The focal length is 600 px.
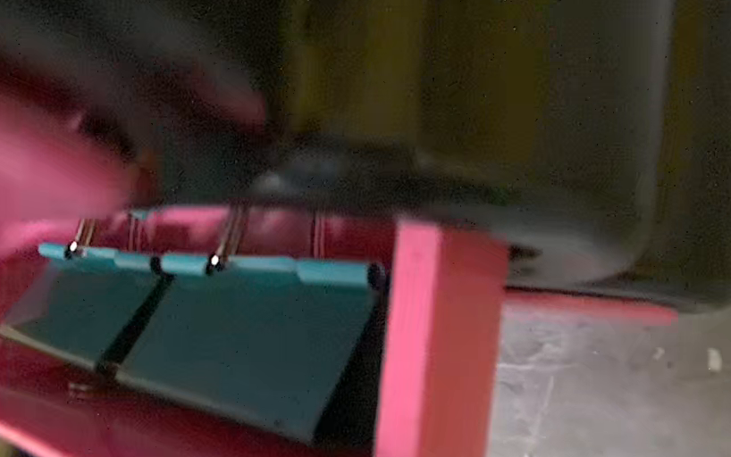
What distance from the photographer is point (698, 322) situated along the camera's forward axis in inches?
5.34

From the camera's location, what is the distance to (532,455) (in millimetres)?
152

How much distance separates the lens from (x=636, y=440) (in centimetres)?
13.8

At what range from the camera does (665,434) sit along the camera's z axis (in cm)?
13.4

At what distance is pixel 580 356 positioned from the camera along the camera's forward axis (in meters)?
0.149

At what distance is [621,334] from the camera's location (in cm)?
14.5
